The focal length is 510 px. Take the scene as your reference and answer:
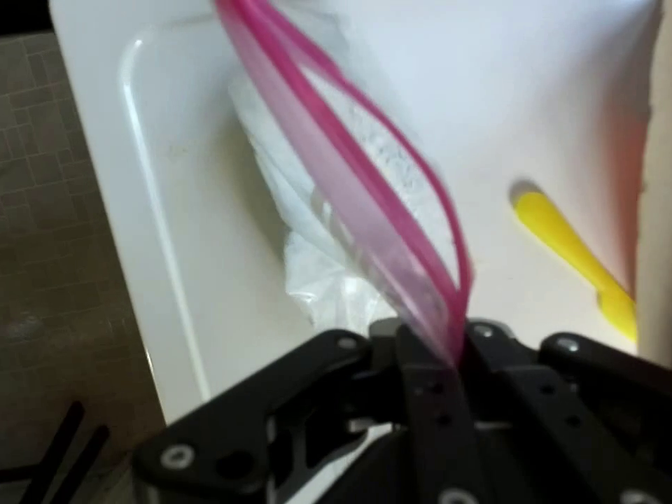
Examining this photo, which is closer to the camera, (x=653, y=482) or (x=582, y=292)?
(x=653, y=482)

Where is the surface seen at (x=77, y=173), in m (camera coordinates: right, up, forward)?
(-0.636, 0.194, 1.251)

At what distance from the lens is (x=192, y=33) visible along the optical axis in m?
0.329

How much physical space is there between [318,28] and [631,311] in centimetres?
28.8

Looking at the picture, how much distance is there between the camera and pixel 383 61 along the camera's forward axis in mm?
330

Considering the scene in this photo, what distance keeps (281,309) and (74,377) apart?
49.13 inches

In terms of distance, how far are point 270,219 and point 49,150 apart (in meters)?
1.124

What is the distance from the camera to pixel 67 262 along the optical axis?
4.284 feet

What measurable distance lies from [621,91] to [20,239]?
138.5cm

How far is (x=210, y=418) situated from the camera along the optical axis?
0.307ft

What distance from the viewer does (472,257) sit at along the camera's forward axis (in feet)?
1.182

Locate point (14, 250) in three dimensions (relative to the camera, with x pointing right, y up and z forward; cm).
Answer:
(-82.8, 0.3, 130.7)

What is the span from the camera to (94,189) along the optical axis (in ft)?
4.129

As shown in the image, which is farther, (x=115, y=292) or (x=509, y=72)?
(x=115, y=292)

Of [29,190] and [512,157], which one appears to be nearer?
[512,157]

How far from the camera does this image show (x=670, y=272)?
21.0cm

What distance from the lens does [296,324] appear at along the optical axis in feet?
1.231

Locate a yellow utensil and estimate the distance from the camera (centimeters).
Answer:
(568, 244), 35.6 centimeters
